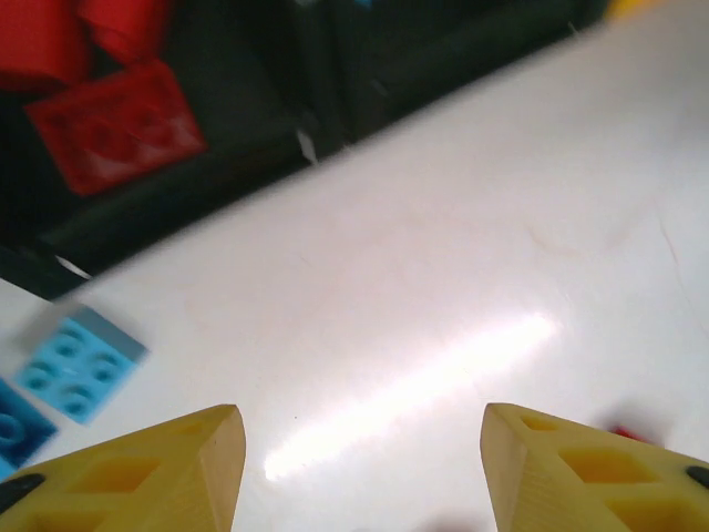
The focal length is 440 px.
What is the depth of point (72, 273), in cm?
14.5
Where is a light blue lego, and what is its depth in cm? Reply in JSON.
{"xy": [72, 361], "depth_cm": 16.3}
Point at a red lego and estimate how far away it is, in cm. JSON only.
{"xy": [112, 124], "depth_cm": 15.3}
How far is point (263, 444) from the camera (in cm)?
20.2
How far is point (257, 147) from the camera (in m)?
0.147
